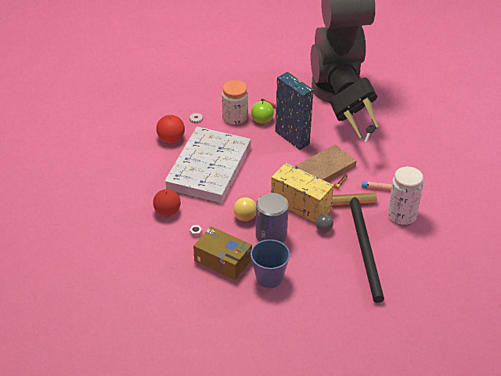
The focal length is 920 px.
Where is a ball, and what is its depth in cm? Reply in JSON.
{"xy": [324, 223], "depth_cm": 214.2}
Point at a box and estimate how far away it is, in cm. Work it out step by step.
Location: (222, 252)
Edges: (198, 241), (247, 264)
Size in the image = sqrt((247 - 198)**2 + (264 - 241)**2) = 54 px
True size ~ 12.4 cm
Depth = focal length * true size / size in the image = 920 * 12.4 / 54 = 211.3 cm
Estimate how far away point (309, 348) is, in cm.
193.2
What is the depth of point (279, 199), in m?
2.095
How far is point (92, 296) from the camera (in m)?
2.028
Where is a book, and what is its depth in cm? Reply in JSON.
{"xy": [208, 164], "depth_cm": 229.3}
